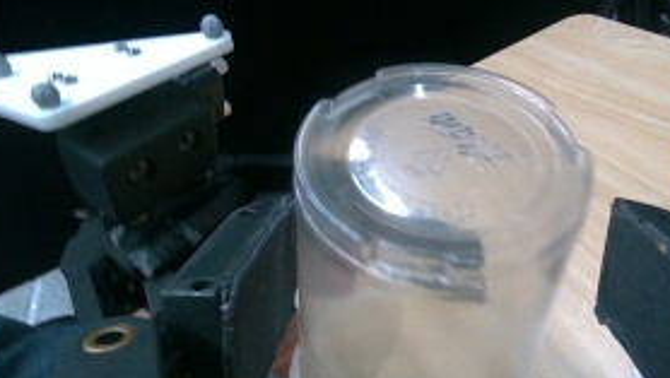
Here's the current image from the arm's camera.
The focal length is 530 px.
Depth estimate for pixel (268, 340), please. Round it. 9 cm
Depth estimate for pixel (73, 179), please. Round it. 18 cm
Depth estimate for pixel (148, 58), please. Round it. 17 cm
